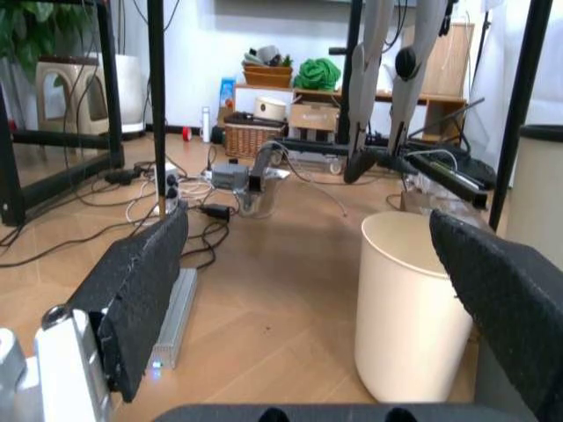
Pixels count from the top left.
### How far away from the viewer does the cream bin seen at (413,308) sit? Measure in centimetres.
47.0 cm

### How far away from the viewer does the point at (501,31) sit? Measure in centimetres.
182.8 cm

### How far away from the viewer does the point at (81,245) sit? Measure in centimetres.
98.6 cm

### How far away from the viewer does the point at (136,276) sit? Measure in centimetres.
7.2 cm

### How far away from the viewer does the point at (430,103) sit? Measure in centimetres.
228.8 cm

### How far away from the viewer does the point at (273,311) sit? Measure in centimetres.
77.9 cm

